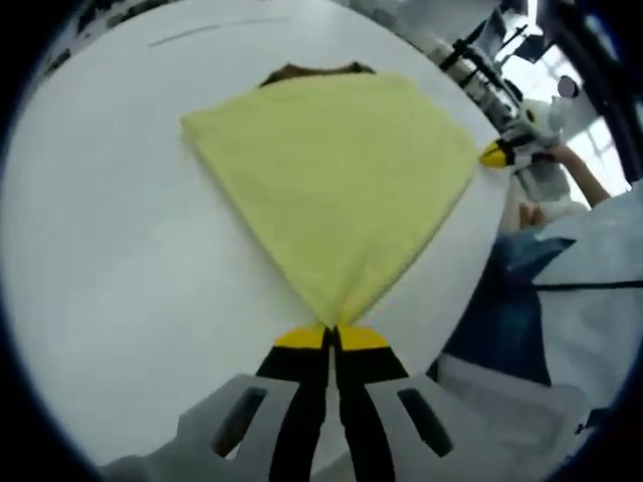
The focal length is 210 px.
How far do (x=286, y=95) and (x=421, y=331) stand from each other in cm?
24.0

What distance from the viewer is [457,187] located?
219 mm

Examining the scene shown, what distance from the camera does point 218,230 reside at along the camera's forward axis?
0.398 feet

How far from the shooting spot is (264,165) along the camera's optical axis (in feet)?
0.451

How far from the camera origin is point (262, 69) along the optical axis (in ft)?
0.596

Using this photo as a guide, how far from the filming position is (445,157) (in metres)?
0.229

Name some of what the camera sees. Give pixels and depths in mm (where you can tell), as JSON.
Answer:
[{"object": "yellow garment", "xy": [326, 181], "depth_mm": 151}, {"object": "white table", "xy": [111, 271]}]

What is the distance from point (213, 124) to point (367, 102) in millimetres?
164

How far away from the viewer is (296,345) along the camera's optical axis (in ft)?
0.292

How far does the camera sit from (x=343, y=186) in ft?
0.508

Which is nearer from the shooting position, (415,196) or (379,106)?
(415,196)

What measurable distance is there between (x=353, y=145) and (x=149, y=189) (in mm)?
168

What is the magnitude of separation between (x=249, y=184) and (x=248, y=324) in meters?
0.088

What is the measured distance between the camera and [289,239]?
0.129 meters

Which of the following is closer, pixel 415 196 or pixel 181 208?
pixel 181 208

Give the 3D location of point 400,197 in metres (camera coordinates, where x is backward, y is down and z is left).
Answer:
(-0.173, -0.033, -0.060)

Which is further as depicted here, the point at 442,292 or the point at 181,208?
the point at 442,292

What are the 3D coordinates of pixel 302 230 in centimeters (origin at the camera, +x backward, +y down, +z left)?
(-13.4, -0.3, 1.7)
